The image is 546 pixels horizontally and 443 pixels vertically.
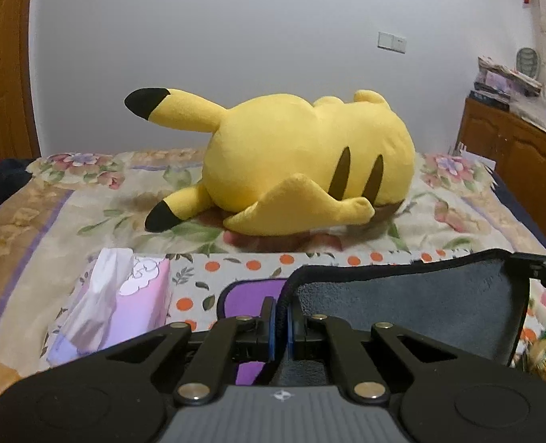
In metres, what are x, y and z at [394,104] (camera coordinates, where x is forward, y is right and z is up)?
(1.499, 0.685, 0.676)

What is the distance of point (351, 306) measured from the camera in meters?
0.16

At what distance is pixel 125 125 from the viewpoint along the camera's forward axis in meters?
1.40

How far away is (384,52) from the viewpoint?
1.33 meters

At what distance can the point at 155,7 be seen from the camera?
1.09 meters

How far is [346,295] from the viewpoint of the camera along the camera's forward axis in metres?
0.17

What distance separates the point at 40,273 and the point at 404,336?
490 millimetres

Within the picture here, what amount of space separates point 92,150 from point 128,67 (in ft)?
1.71

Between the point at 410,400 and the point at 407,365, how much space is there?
0.049 feet

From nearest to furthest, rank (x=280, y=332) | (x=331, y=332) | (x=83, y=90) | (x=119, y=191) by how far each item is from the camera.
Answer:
(x=331, y=332) → (x=280, y=332) → (x=119, y=191) → (x=83, y=90)

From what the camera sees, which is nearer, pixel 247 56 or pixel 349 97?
pixel 247 56

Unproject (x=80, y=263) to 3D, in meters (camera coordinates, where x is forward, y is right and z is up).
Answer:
(0.401, -0.309, -0.064)

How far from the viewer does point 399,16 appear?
3.983ft

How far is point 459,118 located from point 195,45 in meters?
1.61

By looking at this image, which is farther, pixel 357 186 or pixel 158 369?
pixel 357 186

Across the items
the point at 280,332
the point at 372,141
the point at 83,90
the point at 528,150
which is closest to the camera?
the point at 280,332

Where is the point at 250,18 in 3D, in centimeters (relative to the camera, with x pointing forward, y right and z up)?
(119.8, -11.7, 98.5)

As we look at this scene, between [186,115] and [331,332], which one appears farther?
[186,115]

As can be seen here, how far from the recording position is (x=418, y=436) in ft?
0.13

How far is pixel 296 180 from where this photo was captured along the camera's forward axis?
38.4 cm

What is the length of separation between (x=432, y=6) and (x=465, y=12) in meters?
0.26

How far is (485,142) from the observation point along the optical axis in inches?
53.69
